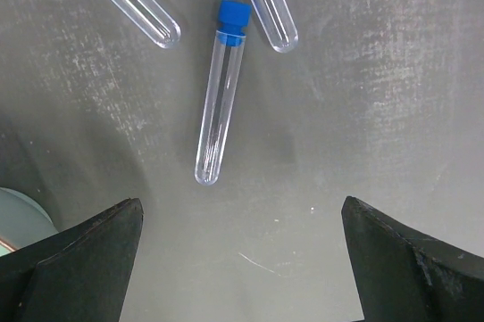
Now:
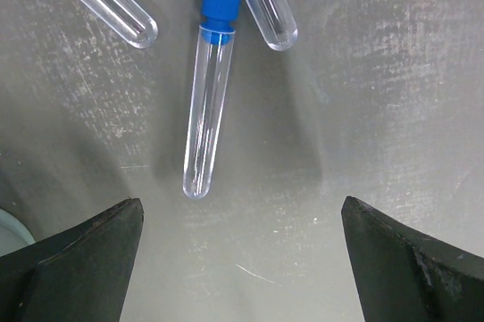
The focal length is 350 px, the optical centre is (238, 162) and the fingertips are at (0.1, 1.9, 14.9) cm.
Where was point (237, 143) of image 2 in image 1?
[243, 136]
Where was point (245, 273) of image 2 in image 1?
[246, 262]
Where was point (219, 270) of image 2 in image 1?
[223, 259]
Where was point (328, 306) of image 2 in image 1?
[324, 297]
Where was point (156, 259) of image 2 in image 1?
[165, 247]
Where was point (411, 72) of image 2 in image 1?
[393, 75]
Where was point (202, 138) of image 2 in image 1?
[213, 131]
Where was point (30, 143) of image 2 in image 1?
[60, 132]
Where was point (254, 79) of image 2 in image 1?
[260, 78]
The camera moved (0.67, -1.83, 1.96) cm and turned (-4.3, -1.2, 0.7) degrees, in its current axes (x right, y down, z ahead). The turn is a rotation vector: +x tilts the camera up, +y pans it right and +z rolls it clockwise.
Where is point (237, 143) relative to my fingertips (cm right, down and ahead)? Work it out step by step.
Same point in image 1: (243, 136)
Lens distortion: small
Corrected for the turn = (243, 136) rotated by (4.3, 1.2, -0.7) degrees = (250, 109)
Disparity in y = 109 - 143 = -34 px
Pixels from centre = 109 - 162 = -53 px
Depth = (focal length * move down - pixels from centre * move ahead) / disparity = (350 * (-1.83) - (-53) * 1.96) / (-34) = (-640.5 - (-103.88)) / (-34) = -536.62 / (-34) = 15.8 cm
Right of the camera = (x - centre x) * depth / focal length = (237 - 238) * 15.8 / 350 = 0.0 cm
Down from the camera = (y - centre y) * depth / focal length = (143 - 162) * 15.8 / 350 = -0.9 cm
Offset = (right, down, depth) - fingertips = (0.0, -0.9, 15.8) - (0.1, 1.9, 14.9) = (-0.1, -2.8, 0.9) cm
If I closed now, would that point be between the fingertips? no
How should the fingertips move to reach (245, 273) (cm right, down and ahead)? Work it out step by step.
Same point in image 1: (246, 262)
Lens distortion: small
Corrected for the turn = (246, 262) rotated by (4.3, 1.2, -0.7) degrees = (254, 234)
Disparity in y = 234 - 273 = -39 px
Pixels from centre = 234 - 162 = 72 px
Depth = (focal length * move down - pixels from centre * move ahead) / disparity = (350 * (-1.83) - 72 * 1.96) / (-39) = (-640.5 - 141.12) / (-39) = -781.62 / (-39) = 20.0 cm
Right of the camera = (x - centre x) * depth / focal length = (245 - 238) * 20.0 / 350 = 0.4 cm
Down from the camera = (y - centre y) * depth / focal length = (273 - 162) * 20.0 / 350 = 6.3 cm
Offset = (right, down, depth) - fingertips = (0.4, 6.3, 20.0) - (0.1, 1.9, 14.9) = (0.3, 4.4, 5.1) cm
If I closed now, would that point be between the fingertips? no
